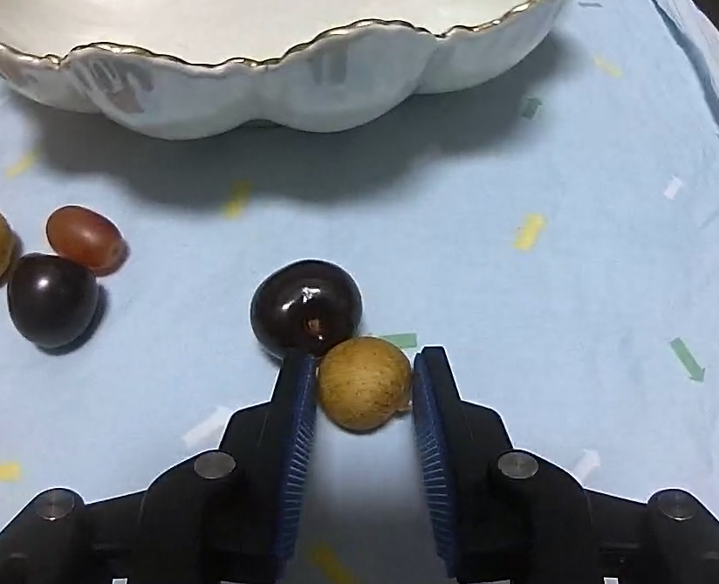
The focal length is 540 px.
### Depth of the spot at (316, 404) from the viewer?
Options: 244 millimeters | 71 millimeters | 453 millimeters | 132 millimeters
132 millimeters

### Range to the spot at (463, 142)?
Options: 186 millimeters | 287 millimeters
186 millimeters

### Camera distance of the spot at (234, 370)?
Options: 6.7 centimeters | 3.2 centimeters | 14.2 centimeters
14.2 centimeters

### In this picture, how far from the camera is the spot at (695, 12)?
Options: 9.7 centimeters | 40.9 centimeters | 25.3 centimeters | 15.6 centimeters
25.3 centimeters

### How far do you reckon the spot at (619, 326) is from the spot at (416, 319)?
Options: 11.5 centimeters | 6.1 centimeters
6.1 centimeters

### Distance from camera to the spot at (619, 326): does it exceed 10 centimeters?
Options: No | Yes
Yes

